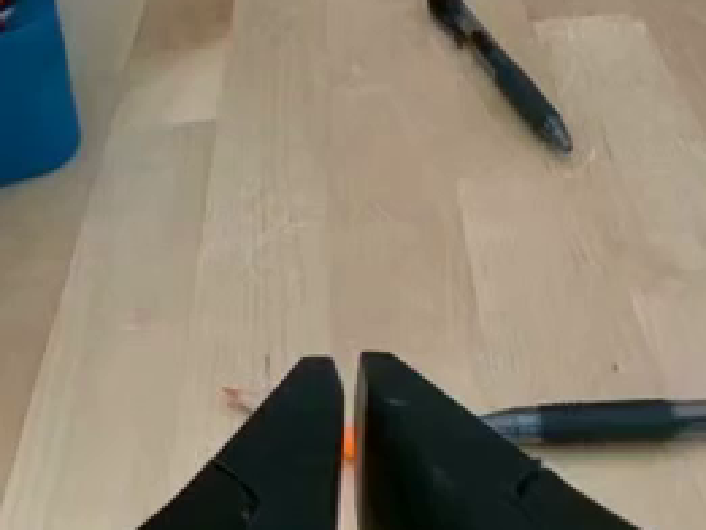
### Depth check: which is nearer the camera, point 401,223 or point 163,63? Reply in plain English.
Point 401,223.

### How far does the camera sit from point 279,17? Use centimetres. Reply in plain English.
Looks like 42.6 centimetres.

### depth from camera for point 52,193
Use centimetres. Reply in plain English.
Around 34.0 centimetres.

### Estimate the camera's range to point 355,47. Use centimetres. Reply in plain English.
Looks like 40.1 centimetres.

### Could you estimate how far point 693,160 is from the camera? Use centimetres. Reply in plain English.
It's about 33.0 centimetres away.

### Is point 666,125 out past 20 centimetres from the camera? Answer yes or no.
yes

